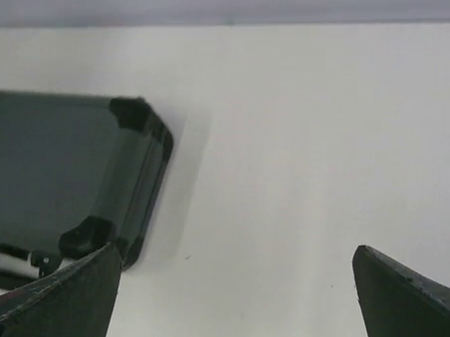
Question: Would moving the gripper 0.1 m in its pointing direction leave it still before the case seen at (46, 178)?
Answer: Yes.

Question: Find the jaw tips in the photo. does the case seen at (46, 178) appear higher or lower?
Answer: Higher.

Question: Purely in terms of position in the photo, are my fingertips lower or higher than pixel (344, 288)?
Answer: Higher.

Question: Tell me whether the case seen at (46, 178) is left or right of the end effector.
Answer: Left.

